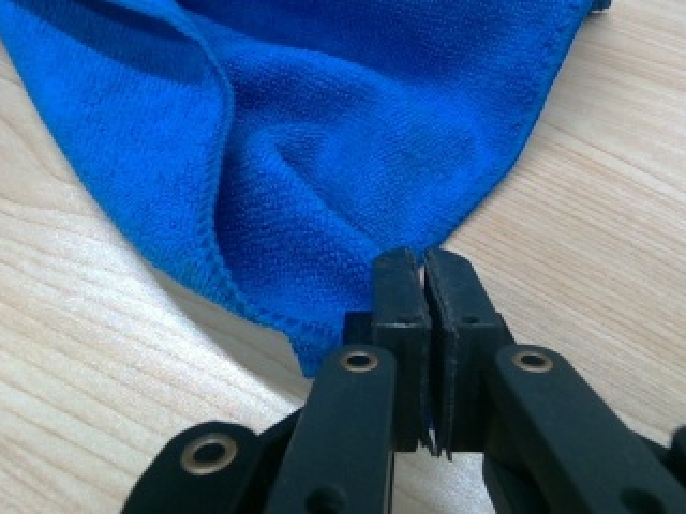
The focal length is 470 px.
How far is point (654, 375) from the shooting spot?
11.7 cm

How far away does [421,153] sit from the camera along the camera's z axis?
14.4 cm

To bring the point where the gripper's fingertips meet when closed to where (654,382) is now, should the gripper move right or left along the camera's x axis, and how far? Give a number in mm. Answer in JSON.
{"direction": "right", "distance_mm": 65}

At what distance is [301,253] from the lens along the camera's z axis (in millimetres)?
110

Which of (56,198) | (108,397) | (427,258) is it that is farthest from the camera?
(56,198)

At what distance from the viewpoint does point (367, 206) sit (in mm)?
128

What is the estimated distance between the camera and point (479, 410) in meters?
0.075

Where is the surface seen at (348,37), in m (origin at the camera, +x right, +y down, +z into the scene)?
(0.002, -0.080, 0.170)

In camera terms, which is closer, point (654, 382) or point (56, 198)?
point (654, 382)

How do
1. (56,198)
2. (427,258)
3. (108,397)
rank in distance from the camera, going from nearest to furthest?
(427,258), (108,397), (56,198)

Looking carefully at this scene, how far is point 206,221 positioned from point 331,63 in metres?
0.085

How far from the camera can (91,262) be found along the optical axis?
0.140 m

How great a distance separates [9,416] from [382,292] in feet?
0.326

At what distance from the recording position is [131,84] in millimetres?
156

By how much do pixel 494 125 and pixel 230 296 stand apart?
0.349 feet

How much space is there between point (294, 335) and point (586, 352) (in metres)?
0.079

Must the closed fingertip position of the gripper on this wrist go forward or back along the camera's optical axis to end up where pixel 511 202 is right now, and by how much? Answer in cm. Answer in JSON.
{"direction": "forward", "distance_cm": 3.5}

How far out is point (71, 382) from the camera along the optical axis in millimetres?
122

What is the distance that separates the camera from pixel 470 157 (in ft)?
0.478

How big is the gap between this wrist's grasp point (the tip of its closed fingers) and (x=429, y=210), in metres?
0.028

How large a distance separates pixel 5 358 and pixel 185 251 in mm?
65

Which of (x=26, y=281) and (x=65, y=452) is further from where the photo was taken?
(x=26, y=281)

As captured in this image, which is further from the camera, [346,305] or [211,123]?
[211,123]

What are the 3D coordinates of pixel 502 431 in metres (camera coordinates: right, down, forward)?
(0.024, 0.026, 0.067)

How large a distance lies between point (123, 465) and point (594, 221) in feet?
0.483

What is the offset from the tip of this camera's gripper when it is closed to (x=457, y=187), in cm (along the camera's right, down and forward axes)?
(1.8, -2.7, 2.6)

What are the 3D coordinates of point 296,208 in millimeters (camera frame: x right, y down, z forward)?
(-11, -11, 112)
